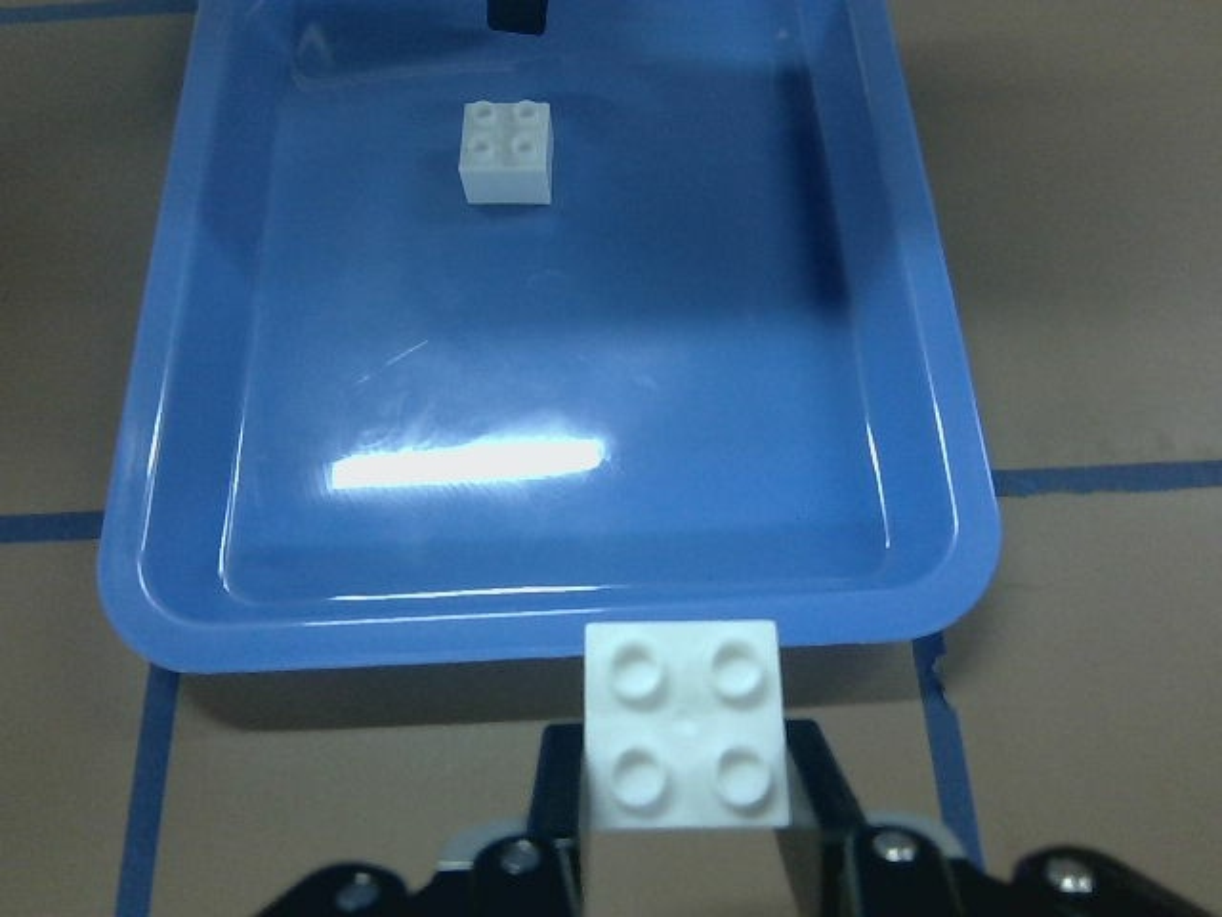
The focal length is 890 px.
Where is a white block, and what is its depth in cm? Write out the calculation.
Position in the image: (684, 715)
Edges: (684, 624), (688, 826)
Size in the image = √((688 - 684)² + (826 - 624)²) = 202 px
Actual size ≈ 3.1 cm
Depth = focal length × actual size / size in the image = 890 × 3.1 / 202 = 13.7 cm
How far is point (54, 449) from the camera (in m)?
0.31
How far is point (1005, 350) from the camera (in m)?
0.31
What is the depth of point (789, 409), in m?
0.30
